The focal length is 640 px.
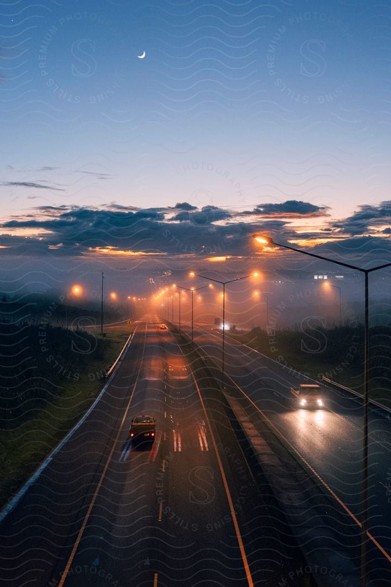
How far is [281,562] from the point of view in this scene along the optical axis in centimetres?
2144

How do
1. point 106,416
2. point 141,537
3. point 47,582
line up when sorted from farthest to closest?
point 106,416 → point 141,537 → point 47,582

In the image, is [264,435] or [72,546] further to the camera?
[264,435]

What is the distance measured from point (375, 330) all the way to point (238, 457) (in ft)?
136

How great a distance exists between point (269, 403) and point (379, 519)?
25.2 meters

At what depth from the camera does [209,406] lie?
4873 centimetres

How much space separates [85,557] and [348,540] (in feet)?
30.4

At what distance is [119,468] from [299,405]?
74.1ft

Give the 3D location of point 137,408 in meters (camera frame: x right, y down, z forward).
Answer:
(-4.24, 8.39, 46.81)

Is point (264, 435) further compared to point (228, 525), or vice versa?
point (264, 435)

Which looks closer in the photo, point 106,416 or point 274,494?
point 274,494

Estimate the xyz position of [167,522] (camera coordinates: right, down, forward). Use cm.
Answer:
(-109, 857, 2438)

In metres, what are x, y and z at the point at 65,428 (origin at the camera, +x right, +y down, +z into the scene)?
(-8.14, 8.44, 39.87)

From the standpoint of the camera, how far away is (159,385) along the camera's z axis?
58.1 m

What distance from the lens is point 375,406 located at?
49.5 metres

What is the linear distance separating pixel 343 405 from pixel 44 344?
28179mm

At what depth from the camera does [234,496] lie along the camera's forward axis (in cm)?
2775

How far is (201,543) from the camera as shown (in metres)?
22.4

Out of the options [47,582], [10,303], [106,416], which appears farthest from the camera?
[10,303]

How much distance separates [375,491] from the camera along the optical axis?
29.2 m

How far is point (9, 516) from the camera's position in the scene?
964 inches

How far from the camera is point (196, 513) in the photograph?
25274mm

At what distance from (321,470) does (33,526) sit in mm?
14789
